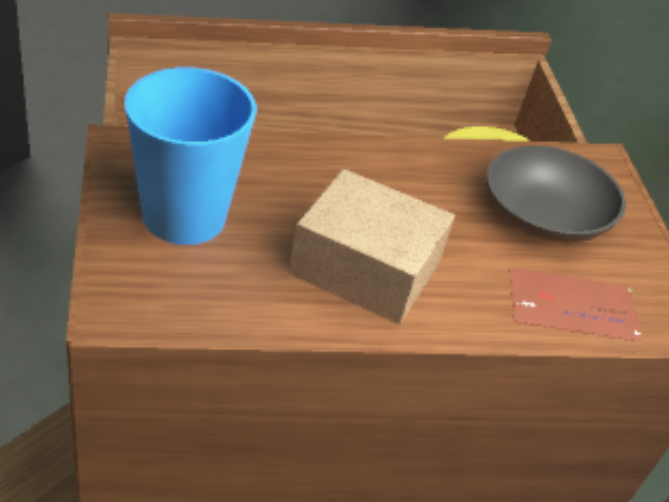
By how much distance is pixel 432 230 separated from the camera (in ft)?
2.105

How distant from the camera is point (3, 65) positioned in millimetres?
2231

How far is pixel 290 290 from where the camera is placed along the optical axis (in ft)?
2.125

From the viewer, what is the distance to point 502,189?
0.751 metres

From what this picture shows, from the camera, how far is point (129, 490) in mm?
702

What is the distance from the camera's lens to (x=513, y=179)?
29.98 inches

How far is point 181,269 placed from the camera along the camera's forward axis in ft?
2.118

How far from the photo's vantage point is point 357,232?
0.628m

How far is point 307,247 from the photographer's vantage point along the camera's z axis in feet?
2.084
